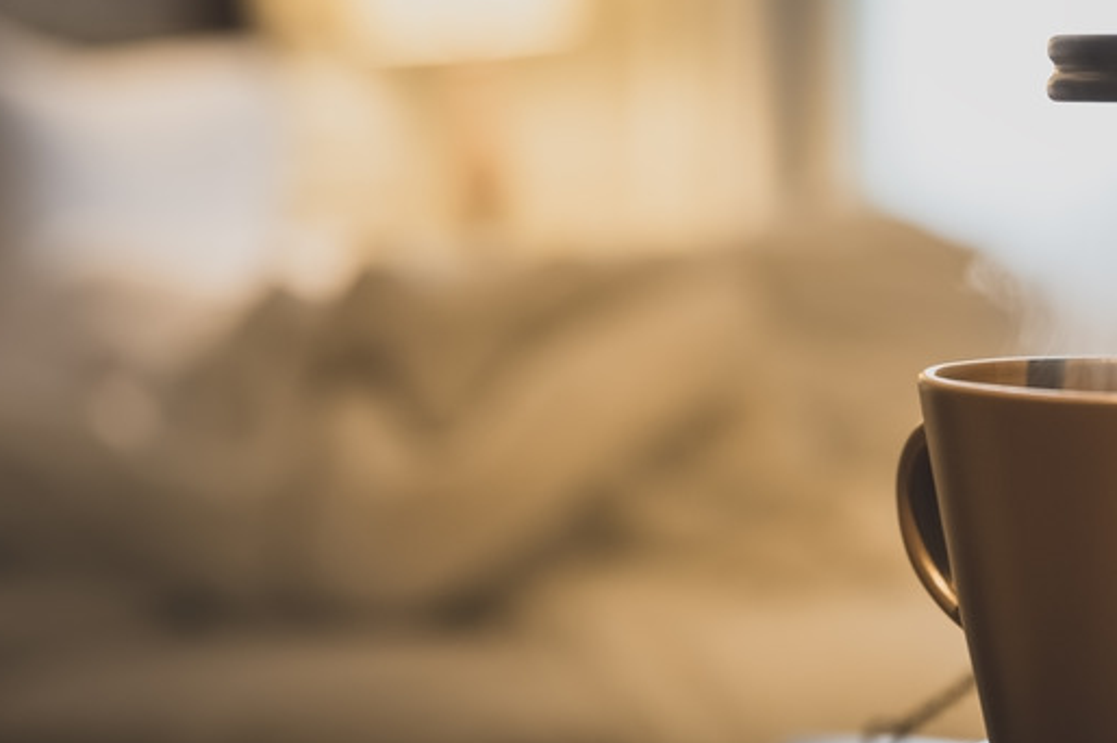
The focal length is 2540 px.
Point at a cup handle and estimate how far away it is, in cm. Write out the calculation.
Pixel: (924, 524)
Opposite edges: (911, 431), (952, 620)
Span in the image = sqrt((952 - 911)^2 + (620 - 431)^2) = 193 px
Physical span ≈ 4.0 cm
Distance from the camera = focal length * physical span / span in the image = 2540 * 4.0 / 193 = 52.6 cm
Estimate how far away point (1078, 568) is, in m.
0.452
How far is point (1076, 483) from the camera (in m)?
0.449
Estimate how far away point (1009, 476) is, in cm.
45.6
